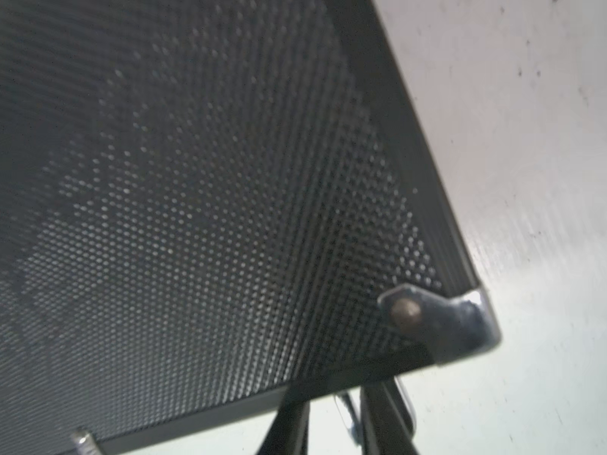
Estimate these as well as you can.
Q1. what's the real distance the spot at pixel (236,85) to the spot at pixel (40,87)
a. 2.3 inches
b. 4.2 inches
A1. a

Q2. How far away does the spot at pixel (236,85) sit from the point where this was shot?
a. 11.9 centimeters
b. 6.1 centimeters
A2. b

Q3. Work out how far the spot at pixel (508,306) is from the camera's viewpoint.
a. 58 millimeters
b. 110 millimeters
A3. b

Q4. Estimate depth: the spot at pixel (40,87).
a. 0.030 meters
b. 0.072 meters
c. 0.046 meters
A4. b

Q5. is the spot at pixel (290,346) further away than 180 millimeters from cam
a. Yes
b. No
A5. b

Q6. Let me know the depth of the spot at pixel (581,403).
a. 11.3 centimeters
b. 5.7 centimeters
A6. a

